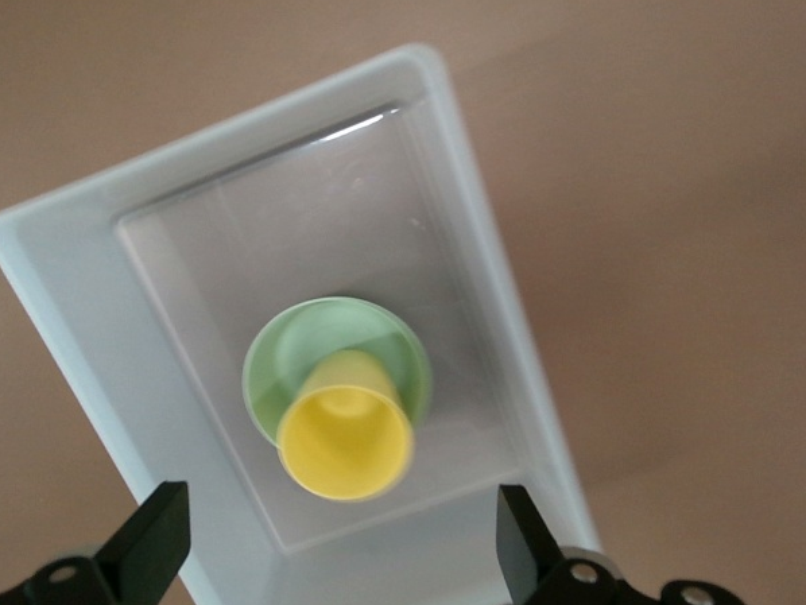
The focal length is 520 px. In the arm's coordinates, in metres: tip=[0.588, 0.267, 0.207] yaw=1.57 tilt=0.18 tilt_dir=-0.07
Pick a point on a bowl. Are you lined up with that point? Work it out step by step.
Bowl: pixel (291, 351)
Spot straight below the gripper: (367, 303)
Gap right in the image ≈ -0.057 m
Gap up in the image ≈ -0.036 m
Image right, in the arm's axes = (cos(yaw), sin(yaw)) = (cos(1.57), sin(1.57)) = (0.001, 1.000)
Image up, in the arm's axes = (-sin(yaw), cos(yaw)) = (-1.000, 0.001)
Move = gap right * image right + gap up * image up = -0.057 * (0.001, 1.000) + (-0.036) * (-1.000, 0.001) = (0.036, -0.057) m
Goal = tip + move = (0.588, 0.267) + (0.036, -0.057) = (0.624, 0.210) m
Length of the move = sqrt(0.036^2 + (-0.057)^2) = 0.067 m
Lined up (within 0.02 m)? 0.067 >= 0.02, so no
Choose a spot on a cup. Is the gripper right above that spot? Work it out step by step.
Cup: pixel (345, 441)
Spot straight below the gripper: (367, 303)
Gap right in the image ≈ -0.015 m
Gap up in the image ≈ -0.082 m
Image right, in the arm's axes = (cos(yaw), sin(yaw)) = (cos(1.57), sin(1.57)) = (0.001, 1.000)
Image up, in the arm's axes = (-sin(yaw), cos(yaw)) = (-1.000, 0.001)
Move = gap right * image right + gap up * image up = -0.015 * (0.001, 1.000) + (-0.082) * (-1.000, 0.001) = (0.082, -0.015) m
Goal = tip + move = (0.588, 0.267) + (0.082, -0.015) = (0.670, 0.252) m
Length of the move = sqrt(0.082^2 + (-0.015)^2) = 0.083 m
Lined up (within 0.02 m)? 0.083 >= 0.02, so no
